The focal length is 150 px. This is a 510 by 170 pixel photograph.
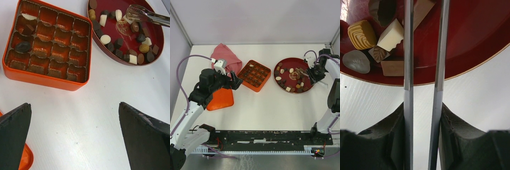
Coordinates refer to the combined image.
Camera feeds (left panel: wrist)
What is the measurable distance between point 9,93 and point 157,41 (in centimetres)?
51.6

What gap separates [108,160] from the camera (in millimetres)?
374

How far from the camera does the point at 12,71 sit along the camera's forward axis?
0.286 m

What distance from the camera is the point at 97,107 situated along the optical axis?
400 mm

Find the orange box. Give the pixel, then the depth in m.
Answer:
[40, 78], 0.313 m

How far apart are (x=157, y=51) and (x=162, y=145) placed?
20.60 inches

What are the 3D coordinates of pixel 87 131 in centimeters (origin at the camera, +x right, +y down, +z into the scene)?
(0.5, 11.4, 37.1)

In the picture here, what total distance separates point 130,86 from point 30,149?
1.048 ft

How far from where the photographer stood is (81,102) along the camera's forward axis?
1.262 ft

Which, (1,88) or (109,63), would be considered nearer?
(1,88)

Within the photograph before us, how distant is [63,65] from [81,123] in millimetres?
145

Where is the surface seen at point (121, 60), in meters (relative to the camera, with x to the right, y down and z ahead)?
(0.104, -0.070, 0.446)

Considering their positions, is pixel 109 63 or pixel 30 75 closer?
pixel 30 75

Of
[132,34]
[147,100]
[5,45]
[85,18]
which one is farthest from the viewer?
[132,34]

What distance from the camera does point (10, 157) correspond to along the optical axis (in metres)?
0.097

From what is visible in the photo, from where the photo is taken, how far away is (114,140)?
1.297ft

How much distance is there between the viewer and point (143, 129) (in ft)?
0.311

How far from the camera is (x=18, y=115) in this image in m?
0.111

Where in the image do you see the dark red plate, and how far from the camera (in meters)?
(155, 33), 0.575 meters
